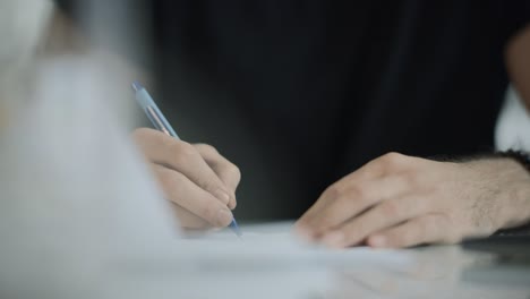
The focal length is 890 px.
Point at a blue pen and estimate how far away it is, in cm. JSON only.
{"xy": [163, 125], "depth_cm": 63.6}
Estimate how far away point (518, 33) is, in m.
0.642
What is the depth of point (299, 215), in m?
0.608
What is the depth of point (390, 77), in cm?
63.8
